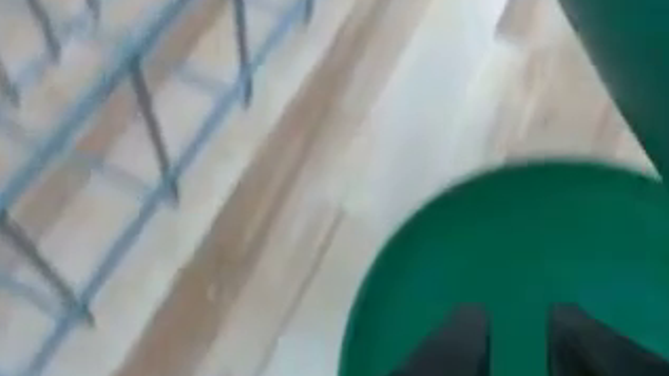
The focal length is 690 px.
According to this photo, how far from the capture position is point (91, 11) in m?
0.445

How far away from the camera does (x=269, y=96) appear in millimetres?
420

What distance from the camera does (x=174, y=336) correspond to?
342 mm

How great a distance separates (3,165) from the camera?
387 millimetres

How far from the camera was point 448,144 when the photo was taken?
1.341 feet

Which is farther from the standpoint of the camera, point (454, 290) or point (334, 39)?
point (334, 39)

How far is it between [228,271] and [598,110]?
0.833 ft

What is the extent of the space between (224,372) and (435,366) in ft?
0.894

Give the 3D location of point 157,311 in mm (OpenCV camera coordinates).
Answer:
(-84, 60, 348)

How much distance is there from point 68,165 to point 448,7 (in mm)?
257

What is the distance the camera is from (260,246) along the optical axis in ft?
1.208

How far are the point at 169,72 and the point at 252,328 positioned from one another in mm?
167

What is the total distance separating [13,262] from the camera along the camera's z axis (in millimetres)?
360

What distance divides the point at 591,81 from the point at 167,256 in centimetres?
28.9

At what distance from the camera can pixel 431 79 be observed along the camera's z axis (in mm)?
434

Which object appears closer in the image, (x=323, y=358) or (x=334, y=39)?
(x=323, y=358)

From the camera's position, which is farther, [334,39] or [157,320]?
[334,39]

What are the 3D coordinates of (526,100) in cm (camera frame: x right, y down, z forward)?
(12.4, -5.7, 43.1)

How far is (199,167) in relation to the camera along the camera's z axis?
1.285 feet

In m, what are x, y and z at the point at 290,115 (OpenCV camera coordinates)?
(-0.024, -0.042, 0.414)

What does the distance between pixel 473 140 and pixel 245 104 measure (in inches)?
5.37
